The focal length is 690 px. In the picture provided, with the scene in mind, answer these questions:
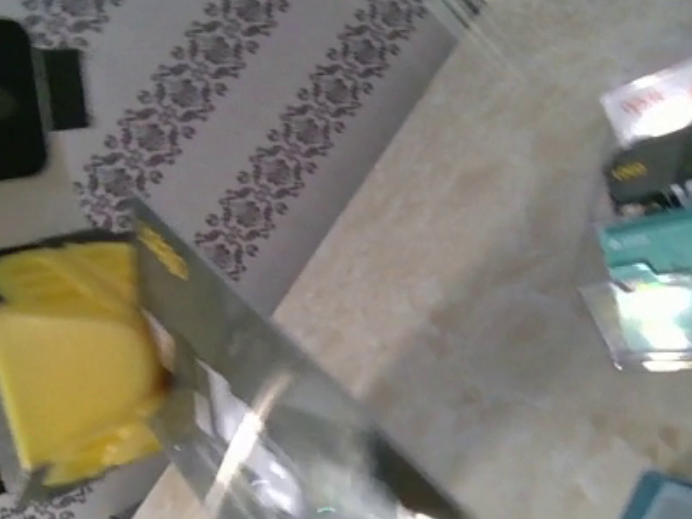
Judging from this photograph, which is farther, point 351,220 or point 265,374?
point 351,220

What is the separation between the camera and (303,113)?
0.812 meters

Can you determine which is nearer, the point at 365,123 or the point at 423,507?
the point at 423,507

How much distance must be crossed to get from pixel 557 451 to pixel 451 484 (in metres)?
0.068

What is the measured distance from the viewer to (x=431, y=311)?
0.496 meters

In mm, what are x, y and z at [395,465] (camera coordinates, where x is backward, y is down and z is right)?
(-78, 24, 6)

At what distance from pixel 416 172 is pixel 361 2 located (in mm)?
272

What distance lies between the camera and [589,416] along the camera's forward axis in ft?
1.074

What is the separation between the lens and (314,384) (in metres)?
0.090

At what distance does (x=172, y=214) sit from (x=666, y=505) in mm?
601

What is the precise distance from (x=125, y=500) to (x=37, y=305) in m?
0.679

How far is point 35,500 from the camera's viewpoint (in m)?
0.151

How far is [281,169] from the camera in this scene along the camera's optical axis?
0.802 metres

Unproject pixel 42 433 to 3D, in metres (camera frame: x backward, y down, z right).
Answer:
(-0.130, 0.034, -0.059)

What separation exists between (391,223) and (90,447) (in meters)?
0.524

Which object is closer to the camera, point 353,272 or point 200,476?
point 200,476

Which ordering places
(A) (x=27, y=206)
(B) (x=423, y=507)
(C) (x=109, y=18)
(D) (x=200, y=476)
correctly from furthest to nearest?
(C) (x=109, y=18) → (A) (x=27, y=206) → (D) (x=200, y=476) → (B) (x=423, y=507)

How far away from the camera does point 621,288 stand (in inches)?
12.52

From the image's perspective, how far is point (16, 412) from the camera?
5.13 inches

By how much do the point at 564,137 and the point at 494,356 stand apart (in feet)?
0.615

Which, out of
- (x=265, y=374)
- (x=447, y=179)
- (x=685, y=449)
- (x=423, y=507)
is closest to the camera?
(x=423, y=507)

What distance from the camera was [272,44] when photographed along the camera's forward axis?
793mm

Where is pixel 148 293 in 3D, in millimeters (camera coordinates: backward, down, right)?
(-129, 7, -37)
